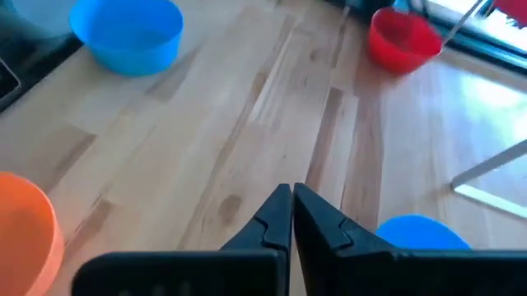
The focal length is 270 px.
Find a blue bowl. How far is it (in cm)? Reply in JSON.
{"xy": [128, 30], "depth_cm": 36.6}
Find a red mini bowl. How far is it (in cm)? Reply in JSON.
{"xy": [403, 38], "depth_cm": 46.7}
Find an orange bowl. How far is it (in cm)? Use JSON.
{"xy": [31, 239], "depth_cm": 22.4}
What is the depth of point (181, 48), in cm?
37.5
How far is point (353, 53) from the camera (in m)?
0.45
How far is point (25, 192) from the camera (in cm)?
21.7
